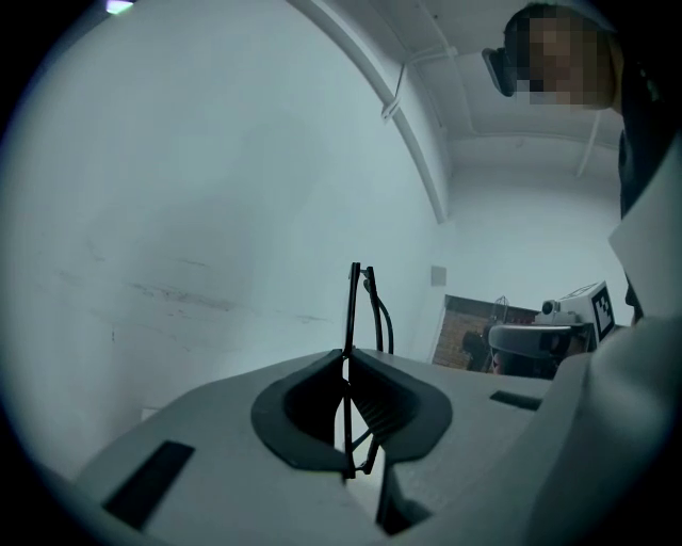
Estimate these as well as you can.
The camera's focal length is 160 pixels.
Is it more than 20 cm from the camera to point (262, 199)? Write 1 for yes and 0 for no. 1
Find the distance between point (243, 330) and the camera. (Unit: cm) 33.5 cm.
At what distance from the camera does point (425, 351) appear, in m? 1.361 m.
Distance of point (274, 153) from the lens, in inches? 12.8 in.
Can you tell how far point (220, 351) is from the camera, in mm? 295 mm.
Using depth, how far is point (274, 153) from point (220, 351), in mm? 489 mm.
